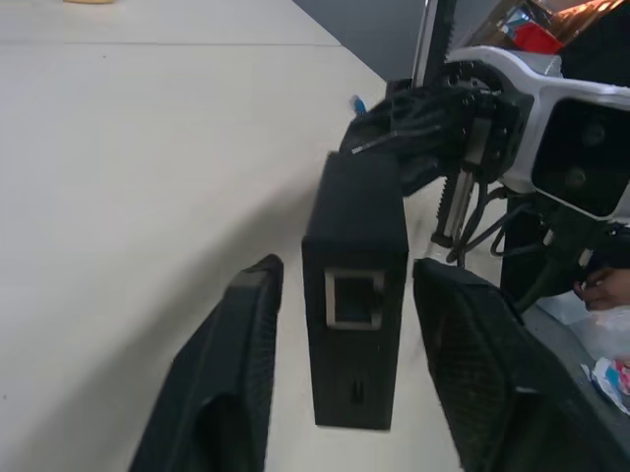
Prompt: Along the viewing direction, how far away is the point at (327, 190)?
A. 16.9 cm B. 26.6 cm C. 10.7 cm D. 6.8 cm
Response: C

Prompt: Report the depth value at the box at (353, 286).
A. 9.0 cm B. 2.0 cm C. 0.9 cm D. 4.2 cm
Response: A

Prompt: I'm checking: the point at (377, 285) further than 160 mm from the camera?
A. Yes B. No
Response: B

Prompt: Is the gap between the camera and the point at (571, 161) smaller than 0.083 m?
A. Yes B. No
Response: B

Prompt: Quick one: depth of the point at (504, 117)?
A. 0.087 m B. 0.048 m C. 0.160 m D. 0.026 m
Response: C

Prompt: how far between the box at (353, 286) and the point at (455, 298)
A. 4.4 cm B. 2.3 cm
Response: B

